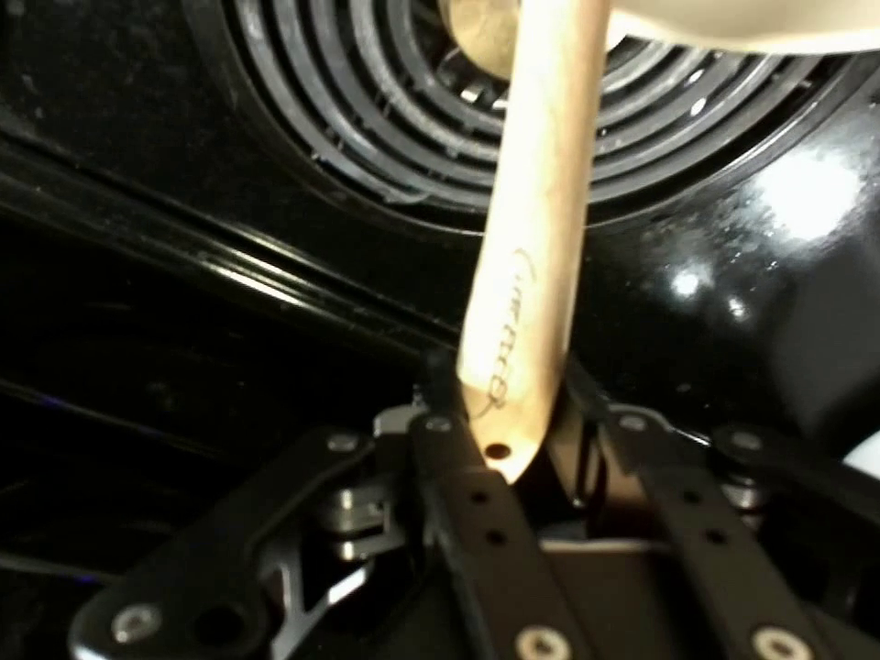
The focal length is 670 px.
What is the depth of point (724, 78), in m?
0.220
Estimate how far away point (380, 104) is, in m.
0.236
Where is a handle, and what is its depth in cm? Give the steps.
Position in the image: (516, 331)
Opposite edges: (485, 228), (582, 245)
Span in the image = √((582 - 485)² + (245 - 228)²) = 98 px
True span ≈ 2.2 cm
Depth = focal length × true span / span in the image = 670 × 2.2 / 98 = 15.0 cm
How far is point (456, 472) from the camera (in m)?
0.104
